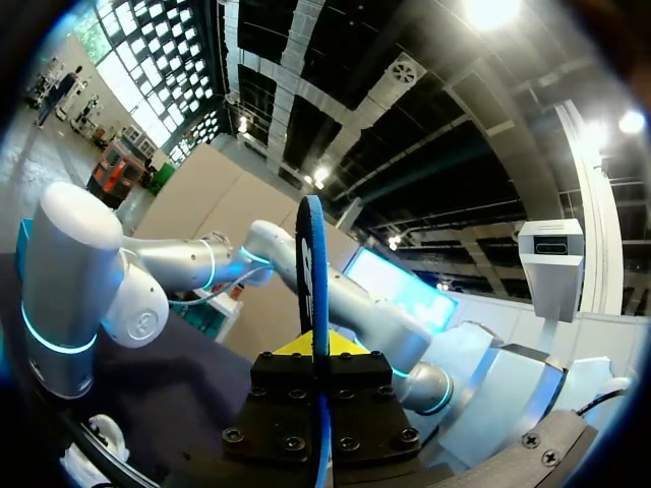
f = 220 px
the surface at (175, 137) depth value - 18.3 ft
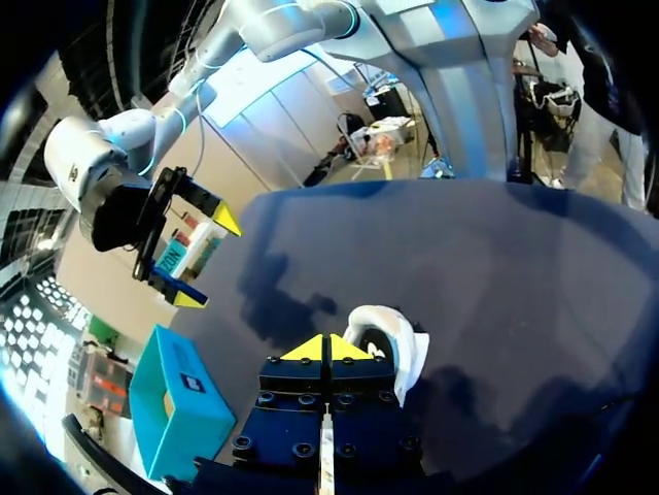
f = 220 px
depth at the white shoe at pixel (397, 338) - 0.6 ft
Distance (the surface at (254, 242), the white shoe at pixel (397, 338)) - 2.0 ft
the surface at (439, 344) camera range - 0.8 ft
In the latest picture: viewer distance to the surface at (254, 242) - 2.3 ft
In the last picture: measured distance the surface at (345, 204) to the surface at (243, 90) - 5.3 ft
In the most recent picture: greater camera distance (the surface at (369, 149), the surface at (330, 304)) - the surface at (369, 149)
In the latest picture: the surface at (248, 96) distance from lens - 4.5 ft
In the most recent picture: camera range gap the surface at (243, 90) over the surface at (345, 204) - 2.5 ft
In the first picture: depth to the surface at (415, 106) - 12.4 ft
